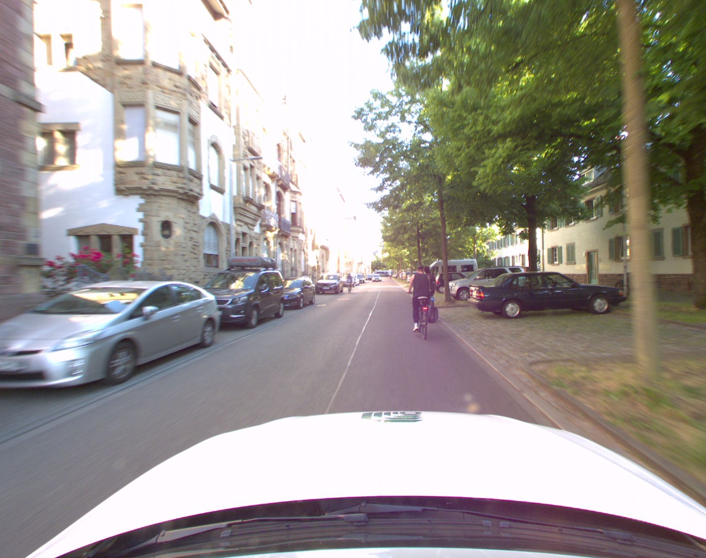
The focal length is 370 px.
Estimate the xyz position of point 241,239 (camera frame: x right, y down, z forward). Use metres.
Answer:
(-5.88, -2.12, 20.52)

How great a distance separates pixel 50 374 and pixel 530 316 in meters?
11.1

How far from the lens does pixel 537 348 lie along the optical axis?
271 inches

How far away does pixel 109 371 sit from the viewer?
18.5 feet

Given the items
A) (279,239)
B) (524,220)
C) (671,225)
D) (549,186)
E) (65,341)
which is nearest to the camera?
(65,341)

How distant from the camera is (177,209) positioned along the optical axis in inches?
576

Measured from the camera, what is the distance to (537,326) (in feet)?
30.4

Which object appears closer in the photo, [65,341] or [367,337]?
[65,341]

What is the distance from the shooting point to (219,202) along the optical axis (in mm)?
17912

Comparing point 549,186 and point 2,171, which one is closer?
point 2,171

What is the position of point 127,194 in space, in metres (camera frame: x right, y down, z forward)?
(-8.00, -3.02, 14.00)

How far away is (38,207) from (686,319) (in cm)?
1536

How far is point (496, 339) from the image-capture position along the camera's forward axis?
802 centimetres

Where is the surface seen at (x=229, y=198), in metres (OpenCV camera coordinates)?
(-6.05, -3.99, 19.00)

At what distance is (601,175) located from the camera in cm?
1086

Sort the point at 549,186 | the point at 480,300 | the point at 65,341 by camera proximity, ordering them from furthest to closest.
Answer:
the point at 549,186 > the point at 480,300 > the point at 65,341

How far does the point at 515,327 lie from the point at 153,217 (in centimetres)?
1291

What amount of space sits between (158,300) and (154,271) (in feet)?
24.7

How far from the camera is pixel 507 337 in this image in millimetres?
8127

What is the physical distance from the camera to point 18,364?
5.09 meters

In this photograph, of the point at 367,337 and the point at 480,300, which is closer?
the point at 367,337

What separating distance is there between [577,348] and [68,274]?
13.6 m

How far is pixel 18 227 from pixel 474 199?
49.9 feet
